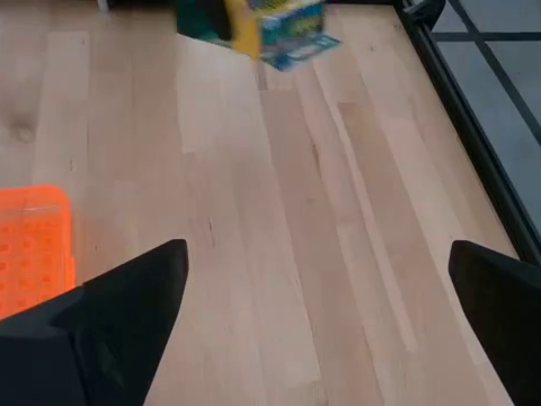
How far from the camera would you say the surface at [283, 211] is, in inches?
Around 14.5in.

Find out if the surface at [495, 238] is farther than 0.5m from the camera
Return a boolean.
false

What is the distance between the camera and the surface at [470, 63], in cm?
Maybe 187.8cm.

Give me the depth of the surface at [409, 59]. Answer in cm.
The depth is 50.4cm.

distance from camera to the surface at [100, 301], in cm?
Roughly 7.1cm from the viewpoint.

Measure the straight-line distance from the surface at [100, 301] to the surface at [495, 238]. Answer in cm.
Roughly 41.8cm.

